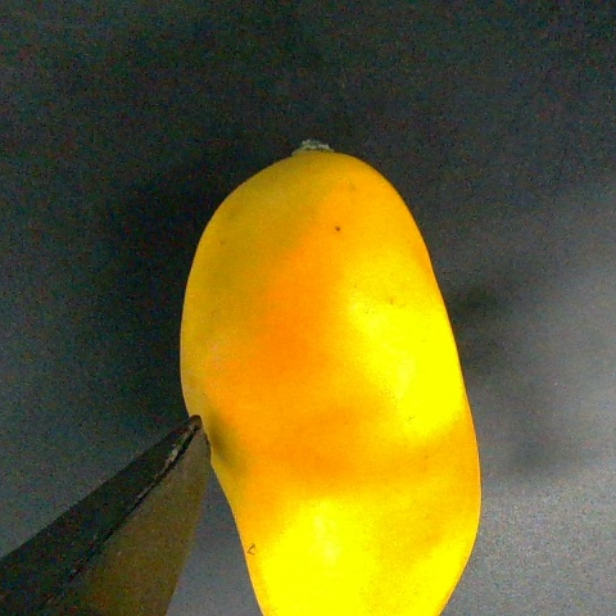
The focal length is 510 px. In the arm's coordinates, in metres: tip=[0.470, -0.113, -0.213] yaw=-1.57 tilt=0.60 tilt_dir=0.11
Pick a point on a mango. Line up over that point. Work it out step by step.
Mango: pixel (333, 384)
Going straight down, the gripper lands at: (404, 428)
Offset right in the picture ≈ -0.013 m
Offset up in the picture ≈ 0.009 m
Picture right, in the arm's axes = (cos(yaw), sin(yaw)) = (cos(-1.57), sin(-1.57)) = (0.001, -1.000)
Picture up, in the arm's axes = (-sin(yaw), cos(yaw)) = (1.000, 0.001)
Move = offset right * picture right + offset up * picture up = -0.013 * (0.001, -1.000) + 0.009 * (1.000, 0.001) = (0.009, 0.013) m
New position = tip + move = (0.470, -0.113) + (0.009, 0.013) = (0.479, -0.100) m
Length of the move = sqrt(0.009^2 + 0.013^2) = 0.016 m
Lined up already (within 0.02 m)? 0.016 < 0.02, so yes
